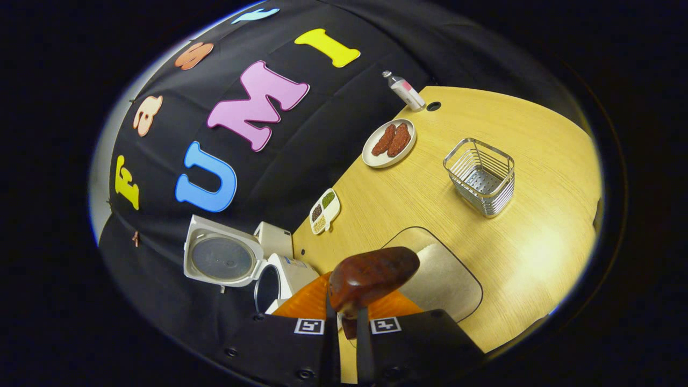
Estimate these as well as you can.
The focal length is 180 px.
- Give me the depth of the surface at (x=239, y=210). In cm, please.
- 69.5 centimeters.
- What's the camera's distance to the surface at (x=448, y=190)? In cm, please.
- 30.9 centimeters.
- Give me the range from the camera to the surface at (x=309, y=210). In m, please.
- 0.817 meters.
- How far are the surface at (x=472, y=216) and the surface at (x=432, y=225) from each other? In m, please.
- 0.083 meters.
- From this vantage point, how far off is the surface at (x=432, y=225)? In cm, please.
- 30.3 centimeters.
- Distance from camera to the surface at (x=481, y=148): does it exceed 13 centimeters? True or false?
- True.
